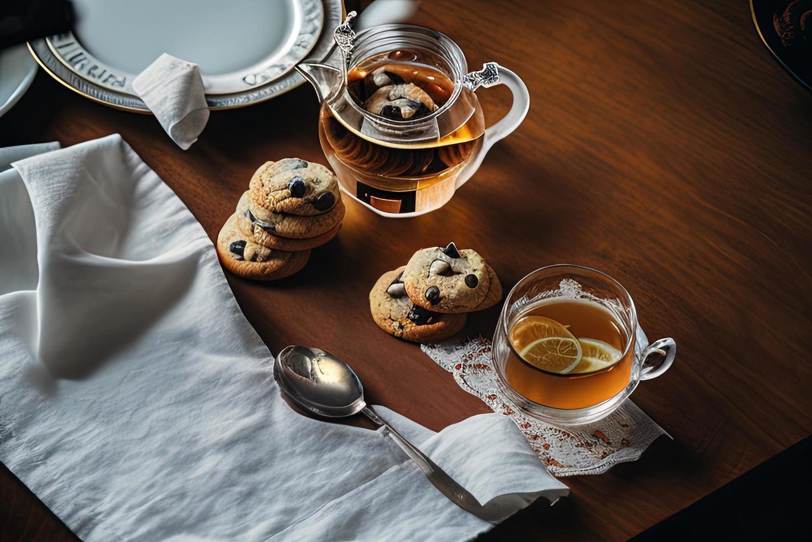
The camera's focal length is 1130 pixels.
In camera coordinates, the lace doily has a depth of 0.706 metres.
Along the camera's viewing axis, the glass teacup is 0.691 metres out.
The glass teapot at pixel [405, 115] is at a depth of 0.715 metres.
The photo places the silver spoon at a depth of 0.704 metres.
Looking through the camera, the spot at [15, 413] is about 0.685 metres away.
The photo places the spot at [88, 201] at a depth of 0.762 metres.
